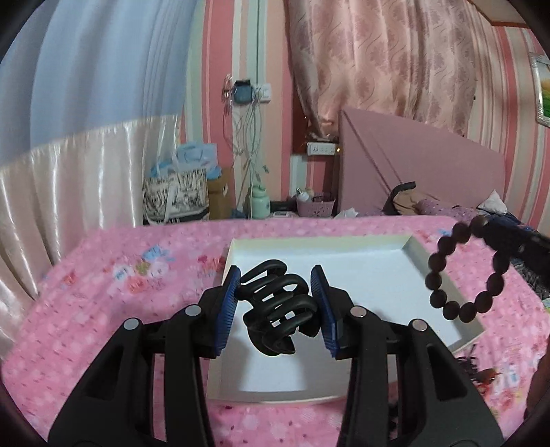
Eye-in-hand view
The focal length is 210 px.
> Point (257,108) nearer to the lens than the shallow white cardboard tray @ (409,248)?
No.
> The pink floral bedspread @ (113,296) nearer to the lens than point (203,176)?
Yes.
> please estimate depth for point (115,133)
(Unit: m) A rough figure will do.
0.39 meters.
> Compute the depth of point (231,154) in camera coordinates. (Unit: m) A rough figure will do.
1.02 meters.
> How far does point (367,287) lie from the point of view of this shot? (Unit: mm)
279 millimeters.
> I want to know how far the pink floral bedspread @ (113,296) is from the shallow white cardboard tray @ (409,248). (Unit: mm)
502 millimeters.
